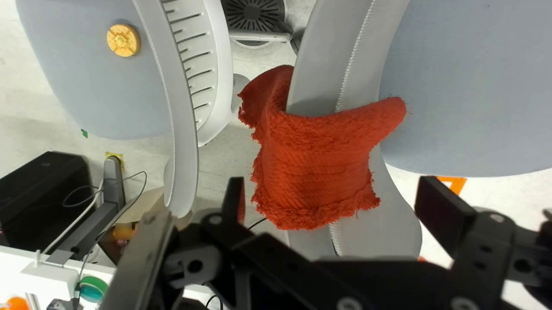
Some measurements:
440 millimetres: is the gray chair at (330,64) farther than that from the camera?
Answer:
No
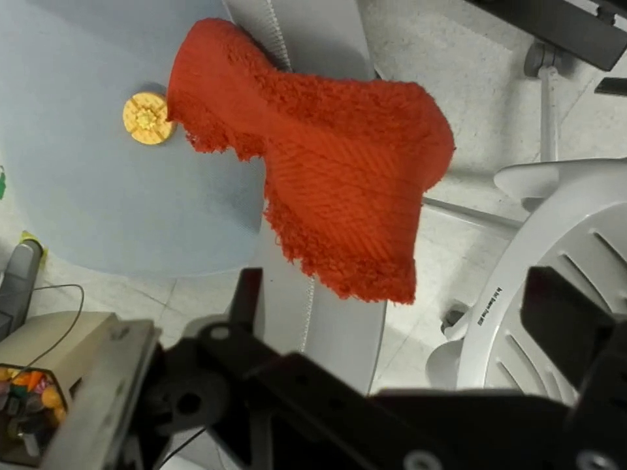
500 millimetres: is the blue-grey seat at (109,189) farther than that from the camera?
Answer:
Yes
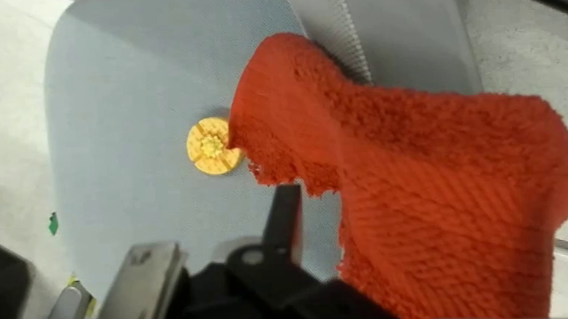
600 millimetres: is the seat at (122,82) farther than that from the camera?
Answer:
Yes
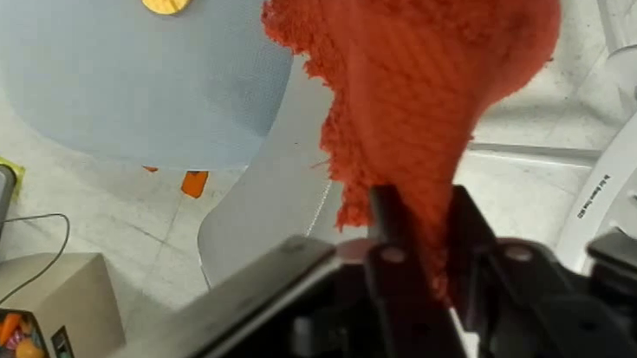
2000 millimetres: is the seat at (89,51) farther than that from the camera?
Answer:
No
